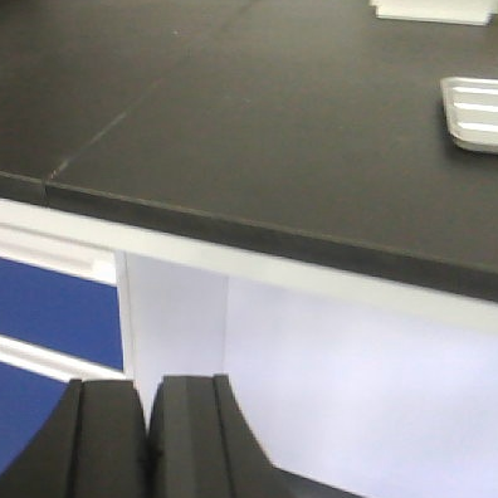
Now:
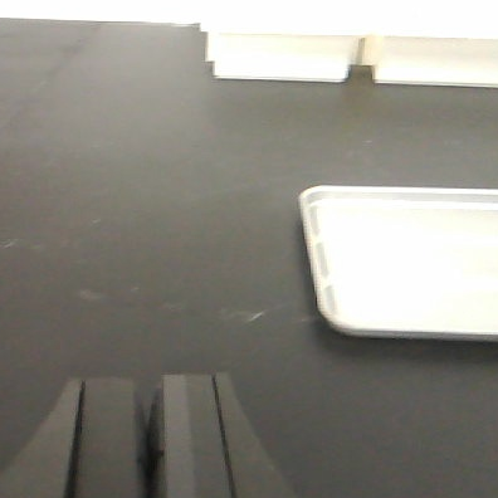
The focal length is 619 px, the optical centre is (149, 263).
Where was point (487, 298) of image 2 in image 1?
out of view
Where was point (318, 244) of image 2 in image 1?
[453, 108]
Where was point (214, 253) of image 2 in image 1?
[373, 110]
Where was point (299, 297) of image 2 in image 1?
[433, 134]
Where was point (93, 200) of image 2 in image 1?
[285, 80]
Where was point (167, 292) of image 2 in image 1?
[340, 126]
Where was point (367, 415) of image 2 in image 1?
[472, 184]
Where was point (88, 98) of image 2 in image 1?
[274, 26]
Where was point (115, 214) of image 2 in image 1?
[301, 88]
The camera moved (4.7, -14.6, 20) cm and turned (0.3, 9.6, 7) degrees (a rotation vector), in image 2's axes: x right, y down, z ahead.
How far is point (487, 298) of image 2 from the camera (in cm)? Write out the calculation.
Match in image 1: out of view, so can't triangulate
Depth by eye ≈ 33.9 cm
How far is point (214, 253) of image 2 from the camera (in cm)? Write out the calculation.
Match in image 1: (373, 110)
Lens distortion: small
Corrected for the turn = (373, 110) rotated by (-0.3, -9.6, -7) degrees = (243, 101)
Shift in y = 101 − 253 = -152 px
Pixels from centre = 101 − 263 = -162 px
Depth = (focal length × move down − pixels from centre × move ahead) ÷ shift = (619 × (-14.6) − (-162) × 20) ÷ (-152) = (-9037.4 − (-3240)) ÷ (-152) = -5797.4 ÷ (-152) = 38.1 cm
